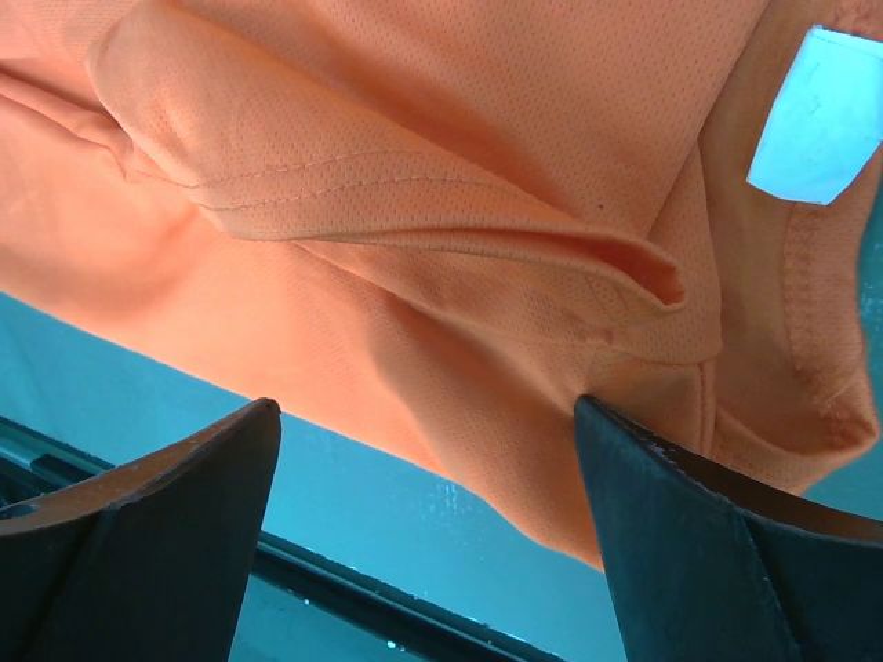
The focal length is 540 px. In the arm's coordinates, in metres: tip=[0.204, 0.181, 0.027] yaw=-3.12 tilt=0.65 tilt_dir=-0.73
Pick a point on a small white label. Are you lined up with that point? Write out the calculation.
Small white label: at (822, 131)
Where the gripper would land, going straight down: (430, 406)
Error right in the picture ~ 0.075 m
Error up in the picture ~ 0.074 m
Picture right, in the arm's axes = (cos(yaw), sin(yaw)) = (cos(-3.12), sin(-3.12)) = (-1.000, -0.022)
Picture up, in the arm's axes = (-sin(yaw), cos(yaw)) = (0.022, -1.000)
Move = error right * picture right + error up * picture up = 0.075 * (-1.000, -0.022) + 0.074 * (0.022, -1.000) = (-0.073, -0.076) m
Goal = tip + move = (0.204, 0.181) + (-0.073, -0.076) = (0.131, 0.105) m
Distance to move = sqrt((-0.073)**2 + (-0.076)**2) = 0.105 m
Lined up (within 0.02 m)? 0.105 >= 0.02, so no
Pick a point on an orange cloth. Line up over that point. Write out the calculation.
Orange cloth: at (428, 221)
Where the gripper would land, going straight down: (430, 406)
Error right in the picture ~ 0.010 m
Error up in the picture ~ 0.056 m
Picture right, in the arm's axes = (cos(yaw), sin(yaw)) = (cos(-3.12), sin(-3.12)) = (-1.000, -0.022)
Picture up, in the arm's axes = (-sin(yaw), cos(yaw)) = (0.022, -1.000)
Move = error right * picture right + error up * picture up = 0.010 * (-1.000, -0.022) + 0.056 * (0.022, -1.000) = (-0.009, -0.056) m
Goal = tip + move = (0.204, 0.181) + (-0.009, -0.056) = (0.195, 0.125) m
Distance to move = sqrt((-0.009)**2 + (-0.056)**2) = 0.057 m
Already lined up (within 0.02 m)? 0.057 >= 0.02, so no
